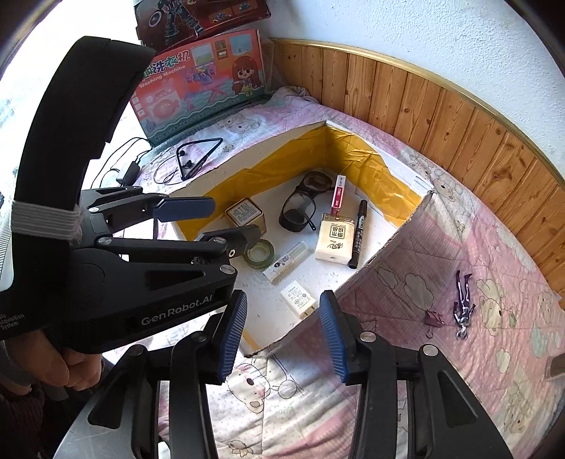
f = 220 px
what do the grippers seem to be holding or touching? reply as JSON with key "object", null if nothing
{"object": "cardboard box"}
Pick the nearer of the spot at (432, 317) and the spot at (126, 252).
spot at (126, 252)
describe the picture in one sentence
Two black grippers, one of them hand-held, are at an open cardboard box of small items on a patterned bedsheet, with wood panelling and a white wall behind.
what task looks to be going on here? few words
handling an open box of small items
From the camera, how far is the spot at (321, 357) (cm)? Digits only.
24.9
What is the distance between the spot at (126, 252) and the spot at (321, 357), measured point to point (cm)? Digits only.
25.6
